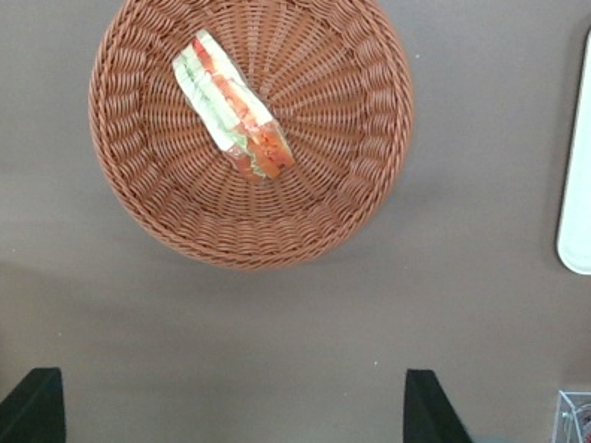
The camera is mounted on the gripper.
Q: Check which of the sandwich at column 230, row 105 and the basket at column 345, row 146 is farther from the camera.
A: the basket
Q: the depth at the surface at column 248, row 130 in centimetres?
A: 44.9 centimeters
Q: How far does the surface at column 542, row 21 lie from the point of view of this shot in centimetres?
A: 54.8 centimeters
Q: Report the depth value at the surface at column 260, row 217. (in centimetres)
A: 58.3 centimeters
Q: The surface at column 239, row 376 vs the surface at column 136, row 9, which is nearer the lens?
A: the surface at column 136, row 9
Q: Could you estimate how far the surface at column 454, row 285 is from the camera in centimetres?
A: 61.9 centimeters
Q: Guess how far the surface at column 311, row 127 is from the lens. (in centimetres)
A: 56.5 centimeters
